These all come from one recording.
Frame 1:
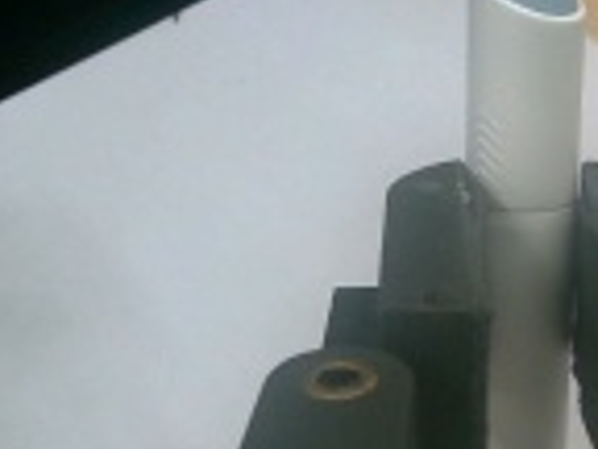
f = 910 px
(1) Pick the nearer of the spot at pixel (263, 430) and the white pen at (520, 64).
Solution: the spot at pixel (263, 430)
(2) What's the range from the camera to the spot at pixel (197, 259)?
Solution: 14.4 inches
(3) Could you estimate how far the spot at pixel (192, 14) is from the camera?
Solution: 19.6 inches
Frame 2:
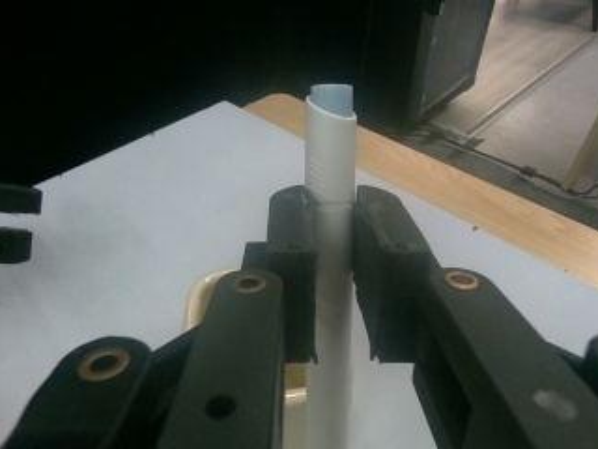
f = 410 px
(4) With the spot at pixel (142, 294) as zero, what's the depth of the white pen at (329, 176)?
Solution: -10.0 inches
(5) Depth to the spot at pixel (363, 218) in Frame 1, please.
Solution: 14.2 inches
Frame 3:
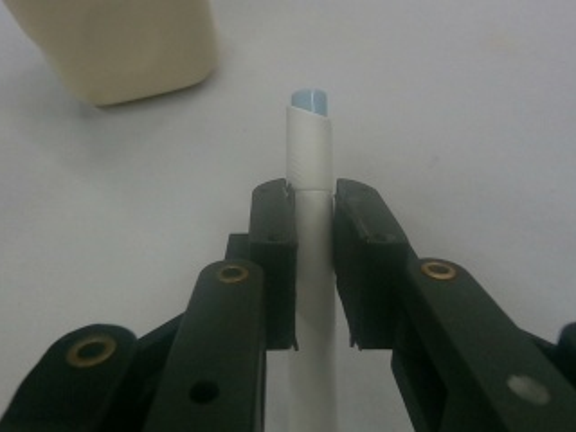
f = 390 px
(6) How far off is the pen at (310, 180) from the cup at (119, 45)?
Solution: 5.0 inches
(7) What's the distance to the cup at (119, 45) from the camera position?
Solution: 6.7 inches
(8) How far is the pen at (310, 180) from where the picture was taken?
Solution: 3.9 inches
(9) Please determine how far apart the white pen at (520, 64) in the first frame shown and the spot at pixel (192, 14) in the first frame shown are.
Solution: 16.6 inches
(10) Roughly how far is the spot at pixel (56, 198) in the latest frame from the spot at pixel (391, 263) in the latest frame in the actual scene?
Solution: 6.3 inches
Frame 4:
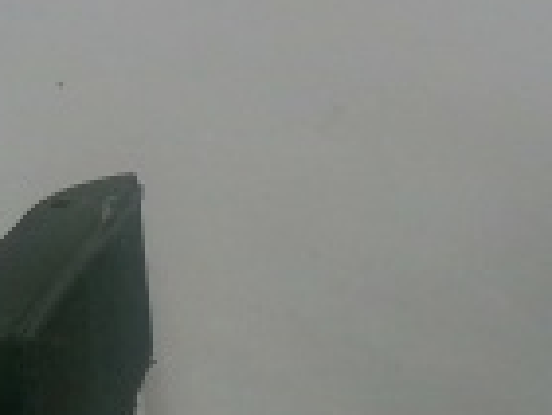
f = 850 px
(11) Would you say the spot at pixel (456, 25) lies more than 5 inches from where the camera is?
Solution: yes
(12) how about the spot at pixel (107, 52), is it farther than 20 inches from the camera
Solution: no
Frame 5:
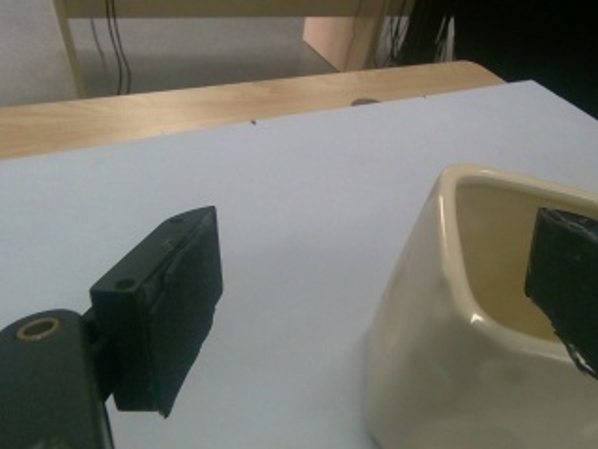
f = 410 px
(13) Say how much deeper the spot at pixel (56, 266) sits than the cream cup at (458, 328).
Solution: 4.8 inches
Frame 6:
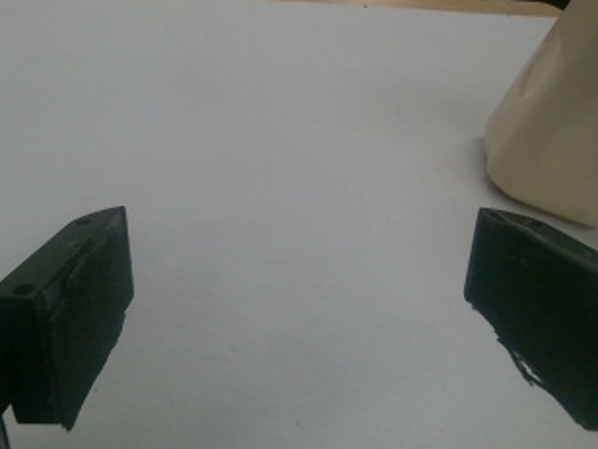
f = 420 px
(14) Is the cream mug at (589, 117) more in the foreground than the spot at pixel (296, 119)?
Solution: yes
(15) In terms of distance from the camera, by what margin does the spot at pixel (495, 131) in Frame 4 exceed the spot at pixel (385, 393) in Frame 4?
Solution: 1.2 inches
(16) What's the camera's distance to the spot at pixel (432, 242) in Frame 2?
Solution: 15.2 inches
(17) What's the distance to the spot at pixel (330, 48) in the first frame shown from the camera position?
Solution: 17.7 inches
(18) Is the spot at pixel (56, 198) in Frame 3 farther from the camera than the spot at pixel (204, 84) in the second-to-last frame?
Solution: no
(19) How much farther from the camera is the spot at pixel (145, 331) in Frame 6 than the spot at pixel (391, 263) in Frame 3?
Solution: 2.8 inches
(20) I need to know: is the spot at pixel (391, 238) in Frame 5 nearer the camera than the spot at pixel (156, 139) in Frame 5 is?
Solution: yes
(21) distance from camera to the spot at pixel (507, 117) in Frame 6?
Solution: 10.2 inches
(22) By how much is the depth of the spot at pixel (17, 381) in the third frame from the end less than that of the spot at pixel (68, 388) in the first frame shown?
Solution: 10.3 inches
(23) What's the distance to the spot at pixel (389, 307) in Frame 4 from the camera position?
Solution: 6.4 inches
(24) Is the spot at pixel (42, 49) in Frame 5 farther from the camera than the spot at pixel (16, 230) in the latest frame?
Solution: yes
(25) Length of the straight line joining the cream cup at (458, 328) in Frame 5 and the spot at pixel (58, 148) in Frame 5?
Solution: 12.9 inches
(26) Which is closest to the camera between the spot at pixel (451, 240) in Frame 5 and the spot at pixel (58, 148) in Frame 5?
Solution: the spot at pixel (451, 240) in Frame 5
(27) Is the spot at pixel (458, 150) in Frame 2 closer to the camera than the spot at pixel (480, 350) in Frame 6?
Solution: no
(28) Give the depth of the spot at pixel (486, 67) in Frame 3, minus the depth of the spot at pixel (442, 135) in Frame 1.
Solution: -7.0 inches
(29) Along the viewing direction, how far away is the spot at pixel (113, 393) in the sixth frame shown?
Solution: 5.2 inches
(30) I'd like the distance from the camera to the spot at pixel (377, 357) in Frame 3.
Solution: 5.4 inches
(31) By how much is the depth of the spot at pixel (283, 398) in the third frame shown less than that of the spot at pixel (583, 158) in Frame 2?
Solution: 52.0 inches
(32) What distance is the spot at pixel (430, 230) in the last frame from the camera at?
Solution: 9.0 inches
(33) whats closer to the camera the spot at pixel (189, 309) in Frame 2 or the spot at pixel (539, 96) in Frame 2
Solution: the spot at pixel (189, 309) in Frame 2
